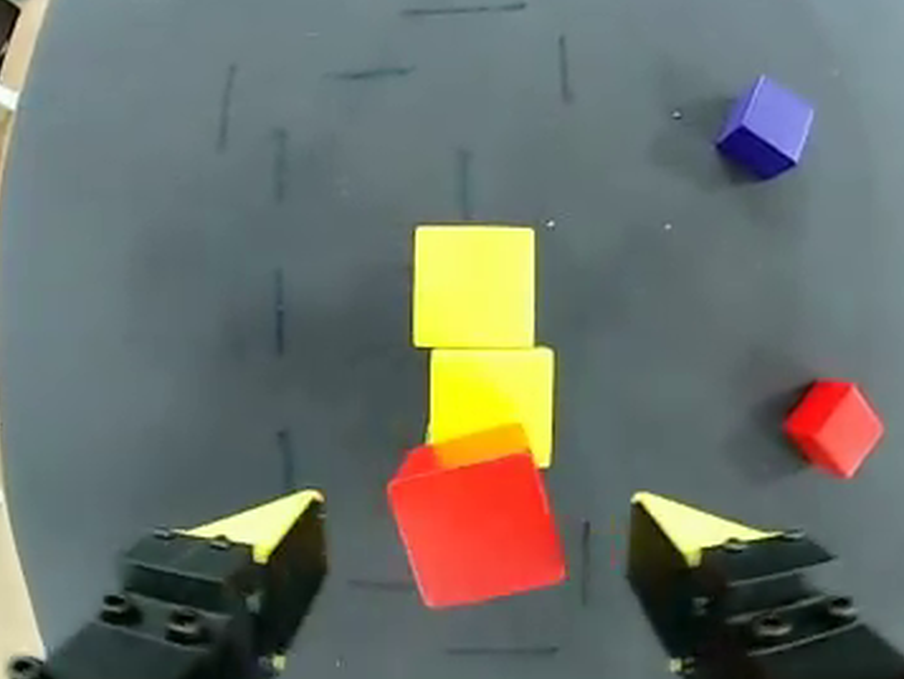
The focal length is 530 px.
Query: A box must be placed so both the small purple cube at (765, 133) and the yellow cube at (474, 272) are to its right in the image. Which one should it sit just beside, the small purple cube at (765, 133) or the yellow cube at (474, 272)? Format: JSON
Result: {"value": "the yellow cube"}
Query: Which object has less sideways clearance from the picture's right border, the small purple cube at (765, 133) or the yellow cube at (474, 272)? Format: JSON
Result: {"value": "the small purple cube"}
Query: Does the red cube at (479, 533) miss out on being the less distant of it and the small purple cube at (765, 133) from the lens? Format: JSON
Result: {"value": "no"}
